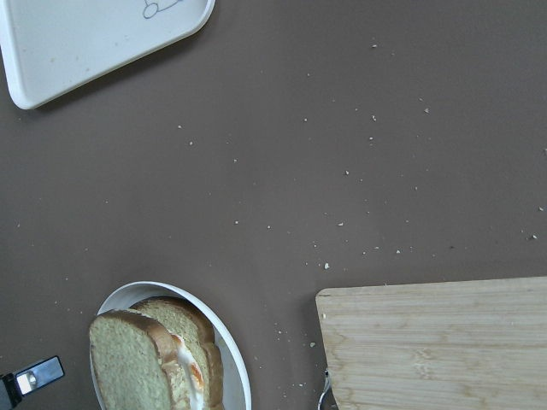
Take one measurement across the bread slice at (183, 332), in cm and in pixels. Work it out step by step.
Real size ~ 10.4 cm
Edge pixels: (158, 297), (222, 387)
Size in the image = sqrt((222 - 158)**2 + (387 - 297)**2) = 110 px
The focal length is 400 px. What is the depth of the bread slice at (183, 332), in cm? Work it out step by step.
Depth = focal length * real size / size in the image = 400 * 10.4 / 110 = 37.8 cm
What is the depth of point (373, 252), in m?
0.299
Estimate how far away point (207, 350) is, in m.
0.360
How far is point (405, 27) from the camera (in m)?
0.273
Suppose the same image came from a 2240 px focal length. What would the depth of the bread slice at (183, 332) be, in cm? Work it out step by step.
Depth = focal length * real size / size in the image = 2240 * 10.4 / 110 = 211.8 cm
